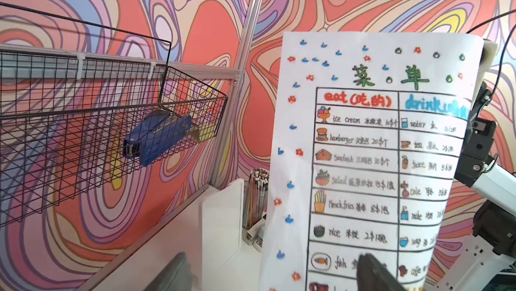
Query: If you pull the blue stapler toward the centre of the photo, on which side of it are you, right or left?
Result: right
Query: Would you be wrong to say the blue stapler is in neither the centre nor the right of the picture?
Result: no
